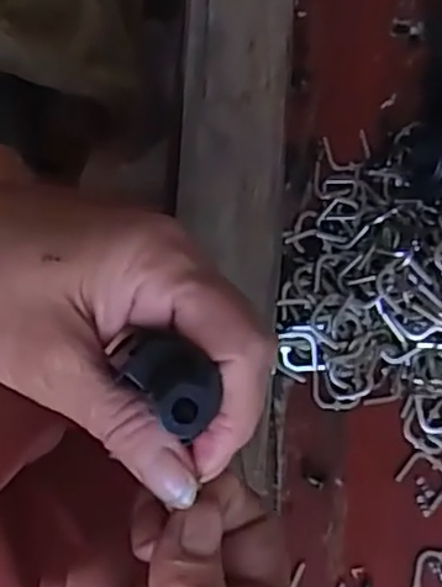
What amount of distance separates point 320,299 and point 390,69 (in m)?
0.11

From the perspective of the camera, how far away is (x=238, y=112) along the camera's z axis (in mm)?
295

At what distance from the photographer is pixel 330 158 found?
1.025ft

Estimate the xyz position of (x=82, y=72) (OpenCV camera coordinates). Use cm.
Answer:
(-11.4, -18.1, 59.0)

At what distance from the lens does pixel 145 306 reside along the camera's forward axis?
7.51 inches

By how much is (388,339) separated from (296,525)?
78 millimetres

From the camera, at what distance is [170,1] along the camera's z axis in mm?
1072

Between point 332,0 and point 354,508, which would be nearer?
point 354,508

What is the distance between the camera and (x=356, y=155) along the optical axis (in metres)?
0.31

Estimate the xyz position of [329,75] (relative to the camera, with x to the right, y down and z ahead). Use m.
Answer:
(0.046, -0.095, 0.326)

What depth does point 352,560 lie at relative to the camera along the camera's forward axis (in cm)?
28.5

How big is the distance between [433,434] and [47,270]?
0.18 m

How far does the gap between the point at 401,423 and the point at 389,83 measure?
0.471 ft

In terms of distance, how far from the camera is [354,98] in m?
0.32

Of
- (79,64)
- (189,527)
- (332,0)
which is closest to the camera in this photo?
(189,527)

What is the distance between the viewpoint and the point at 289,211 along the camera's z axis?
304 mm

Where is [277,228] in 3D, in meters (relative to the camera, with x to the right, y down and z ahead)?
(0.021, -0.026, 0.290)

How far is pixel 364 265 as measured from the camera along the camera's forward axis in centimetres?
29.2

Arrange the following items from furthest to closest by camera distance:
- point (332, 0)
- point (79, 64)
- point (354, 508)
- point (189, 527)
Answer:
point (79, 64)
point (332, 0)
point (354, 508)
point (189, 527)

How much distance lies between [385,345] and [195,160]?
103mm

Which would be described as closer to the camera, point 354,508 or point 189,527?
point 189,527

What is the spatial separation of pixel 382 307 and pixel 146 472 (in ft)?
0.43
